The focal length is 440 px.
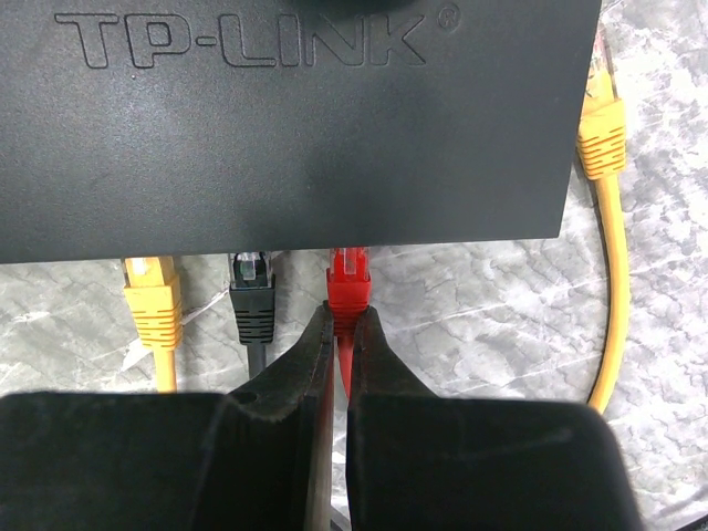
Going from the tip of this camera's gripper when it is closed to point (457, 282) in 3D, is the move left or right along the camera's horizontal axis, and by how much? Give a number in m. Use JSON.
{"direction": "right", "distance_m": 0.038}

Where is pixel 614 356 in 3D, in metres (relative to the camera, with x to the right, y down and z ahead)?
(0.098, 0.036, 0.168)

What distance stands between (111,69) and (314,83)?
44 mm

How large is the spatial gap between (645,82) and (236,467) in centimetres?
15.3

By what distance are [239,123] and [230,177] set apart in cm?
1.3

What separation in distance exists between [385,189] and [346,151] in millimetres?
14

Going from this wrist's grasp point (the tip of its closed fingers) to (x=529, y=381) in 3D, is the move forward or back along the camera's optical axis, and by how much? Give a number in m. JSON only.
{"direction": "forward", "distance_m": 0.024}

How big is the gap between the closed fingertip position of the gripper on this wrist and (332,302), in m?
0.02

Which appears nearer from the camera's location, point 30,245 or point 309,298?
point 30,245

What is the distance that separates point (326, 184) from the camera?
107 millimetres

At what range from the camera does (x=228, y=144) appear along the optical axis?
0.10 meters

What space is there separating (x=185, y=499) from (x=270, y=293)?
0.340ft

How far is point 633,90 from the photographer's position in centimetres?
13.2

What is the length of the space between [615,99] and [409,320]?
9.3cm

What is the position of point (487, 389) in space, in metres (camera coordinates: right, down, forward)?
(0.050, 0.050, 0.173)

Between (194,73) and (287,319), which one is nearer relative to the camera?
(194,73)

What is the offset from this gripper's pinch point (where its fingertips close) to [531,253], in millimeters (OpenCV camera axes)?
(64, -22, 1)

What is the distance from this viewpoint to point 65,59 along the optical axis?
9.1 centimetres

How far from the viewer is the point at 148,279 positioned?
0.398 ft

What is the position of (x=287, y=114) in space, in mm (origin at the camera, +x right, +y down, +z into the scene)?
(-17, -34, 99)

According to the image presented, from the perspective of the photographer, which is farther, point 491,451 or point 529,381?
point 529,381

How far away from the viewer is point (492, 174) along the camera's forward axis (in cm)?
10.9

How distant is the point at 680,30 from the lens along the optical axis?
4.97 inches

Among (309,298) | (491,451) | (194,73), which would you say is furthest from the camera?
(309,298)

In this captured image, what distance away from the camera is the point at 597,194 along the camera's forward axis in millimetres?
140

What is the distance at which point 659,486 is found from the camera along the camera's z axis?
20.9 cm

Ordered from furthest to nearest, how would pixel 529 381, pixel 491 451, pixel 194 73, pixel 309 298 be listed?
pixel 529 381
pixel 309 298
pixel 194 73
pixel 491 451
